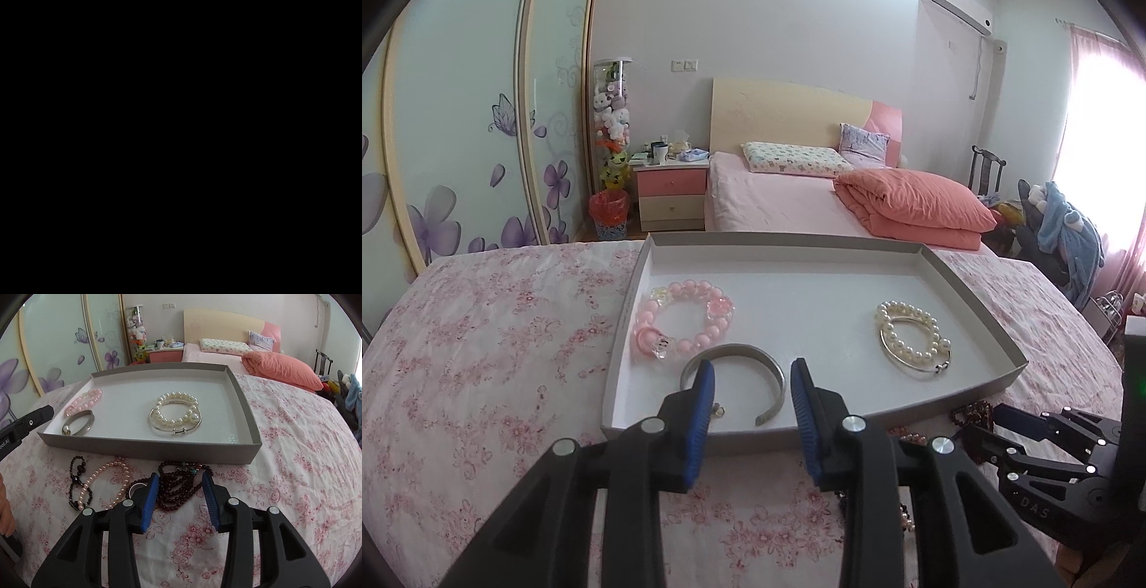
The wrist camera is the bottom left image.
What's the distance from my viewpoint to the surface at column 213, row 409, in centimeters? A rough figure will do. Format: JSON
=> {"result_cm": 20}
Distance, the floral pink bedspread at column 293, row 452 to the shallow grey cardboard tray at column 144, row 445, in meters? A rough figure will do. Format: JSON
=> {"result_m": 0.19}
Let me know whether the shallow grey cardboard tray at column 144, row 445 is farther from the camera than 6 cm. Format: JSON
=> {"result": true}
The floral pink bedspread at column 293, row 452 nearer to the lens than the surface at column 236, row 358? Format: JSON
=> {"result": true}
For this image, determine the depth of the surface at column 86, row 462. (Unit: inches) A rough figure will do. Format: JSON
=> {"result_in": 6}
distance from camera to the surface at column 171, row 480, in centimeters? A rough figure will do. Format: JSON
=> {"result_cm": 13}
